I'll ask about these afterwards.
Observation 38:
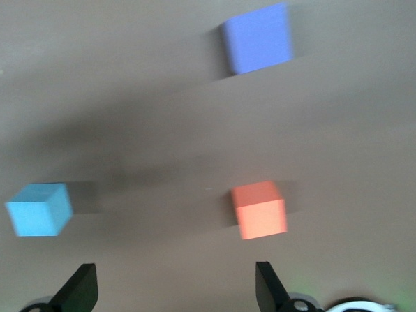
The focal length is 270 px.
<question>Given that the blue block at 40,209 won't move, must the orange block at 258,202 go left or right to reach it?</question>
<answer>Left.</answer>
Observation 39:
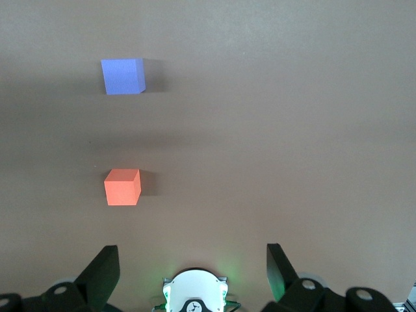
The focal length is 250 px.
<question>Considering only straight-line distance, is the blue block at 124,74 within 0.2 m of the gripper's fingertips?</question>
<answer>No.</answer>
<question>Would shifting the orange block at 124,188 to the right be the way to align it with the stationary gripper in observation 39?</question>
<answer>Yes.</answer>
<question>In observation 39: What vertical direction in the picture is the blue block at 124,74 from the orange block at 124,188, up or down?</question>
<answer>Up.</answer>
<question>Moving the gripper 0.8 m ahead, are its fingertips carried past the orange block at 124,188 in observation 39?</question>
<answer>Yes.</answer>
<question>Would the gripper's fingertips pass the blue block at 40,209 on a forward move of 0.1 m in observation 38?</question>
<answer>No.</answer>
